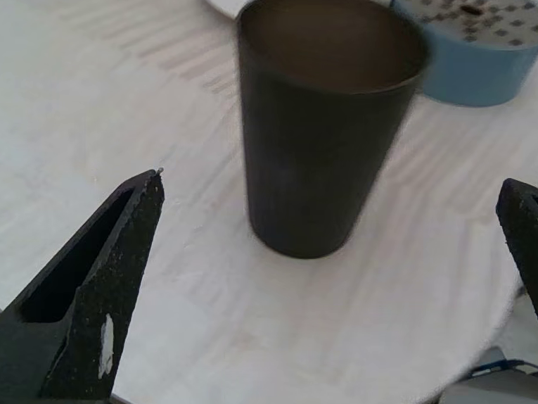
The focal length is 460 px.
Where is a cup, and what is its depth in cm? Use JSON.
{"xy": [333, 53], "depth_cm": 20.5}
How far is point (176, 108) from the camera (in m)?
0.32
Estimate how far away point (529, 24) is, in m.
0.34
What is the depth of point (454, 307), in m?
0.23
